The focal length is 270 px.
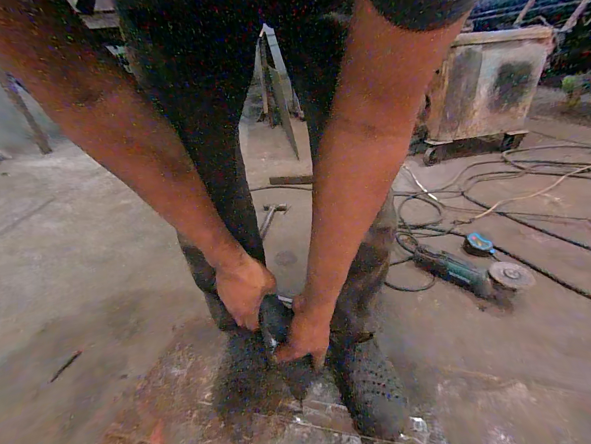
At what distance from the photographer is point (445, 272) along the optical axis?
82.0cm

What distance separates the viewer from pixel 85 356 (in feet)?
2.361

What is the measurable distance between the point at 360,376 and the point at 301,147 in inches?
56.64

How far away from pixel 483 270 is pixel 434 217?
1.250ft

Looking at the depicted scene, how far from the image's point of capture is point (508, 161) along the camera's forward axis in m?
1.413

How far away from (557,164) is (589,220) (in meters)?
0.439

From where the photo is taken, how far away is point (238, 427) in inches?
21.18

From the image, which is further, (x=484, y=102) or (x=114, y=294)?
(x=484, y=102)

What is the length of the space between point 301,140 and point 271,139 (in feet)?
0.640

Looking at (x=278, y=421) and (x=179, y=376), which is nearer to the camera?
(x=278, y=421)

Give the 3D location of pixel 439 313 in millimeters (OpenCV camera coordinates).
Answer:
(398, 252, 741)

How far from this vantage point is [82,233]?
1.239 meters

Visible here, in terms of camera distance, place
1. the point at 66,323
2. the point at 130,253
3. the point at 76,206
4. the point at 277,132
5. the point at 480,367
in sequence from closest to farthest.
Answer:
1. the point at 480,367
2. the point at 66,323
3. the point at 130,253
4. the point at 76,206
5. the point at 277,132

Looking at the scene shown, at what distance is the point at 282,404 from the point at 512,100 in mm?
1793

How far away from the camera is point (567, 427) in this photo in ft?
1.623

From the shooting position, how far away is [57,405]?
635 mm

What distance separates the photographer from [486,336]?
680 millimetres

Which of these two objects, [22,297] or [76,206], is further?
[76,206]

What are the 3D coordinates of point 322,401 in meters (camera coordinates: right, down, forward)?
(0.055, 0.367, 0.550)

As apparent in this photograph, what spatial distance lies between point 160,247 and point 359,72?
0.967 m

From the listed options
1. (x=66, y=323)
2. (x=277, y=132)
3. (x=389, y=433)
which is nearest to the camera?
(x=389, y=433)

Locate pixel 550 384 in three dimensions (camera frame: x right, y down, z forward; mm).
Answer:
(536, 340, 562)

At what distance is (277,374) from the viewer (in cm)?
58.6
